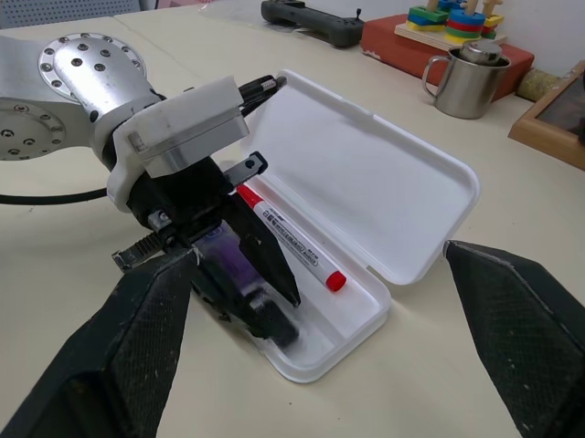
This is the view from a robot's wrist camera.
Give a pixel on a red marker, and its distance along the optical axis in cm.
<291, 243>, 27.0 centimeters
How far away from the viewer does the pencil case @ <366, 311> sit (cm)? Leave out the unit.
23.7
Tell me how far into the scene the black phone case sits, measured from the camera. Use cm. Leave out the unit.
no black phone case in view
